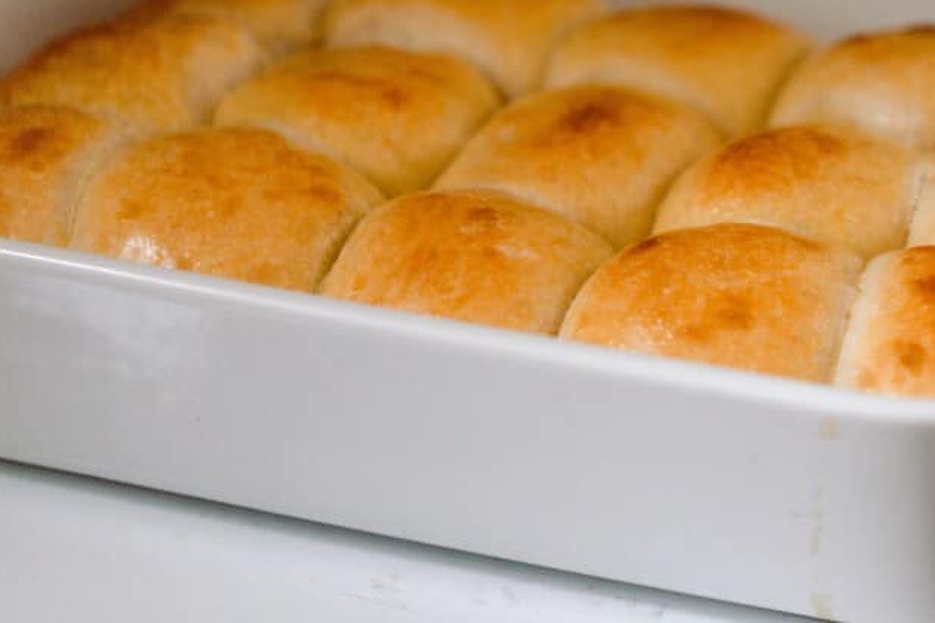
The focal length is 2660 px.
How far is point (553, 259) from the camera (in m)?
0.59
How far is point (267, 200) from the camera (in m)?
0.61
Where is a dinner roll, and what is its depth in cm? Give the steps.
Position in the image: (222, 206)
Opposite edges: (79, 200), (367, 209)
Apparent size = sqrt((367 - 79)^2 + (209 - 200)^2) = 288 px
True size: about 6.6 cm
Distance from the camera = focal length * true size / apparent size = 2660 * 6.6 / 288 = 61.0 cm
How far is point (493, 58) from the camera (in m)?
0.70
